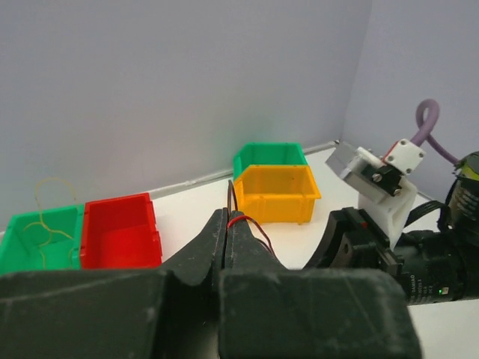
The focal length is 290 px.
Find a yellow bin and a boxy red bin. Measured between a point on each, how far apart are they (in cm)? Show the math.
Yellow bin: at (268, 205), depth ≈ 60.5 cm
Boxy red bin: at (120, 235), depth ≈ 58.7 cm
Difference across the image ≈ 30.4 cm
Depth difference = 60.5 - 58.7 = 1.8 cm
Total distance = √(difference across the image² + depth difference²) = √(30.4² + 1.8²) = 30.5 cm
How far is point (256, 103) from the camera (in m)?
0.765
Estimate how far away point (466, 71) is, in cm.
64.9
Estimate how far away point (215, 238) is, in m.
0.103
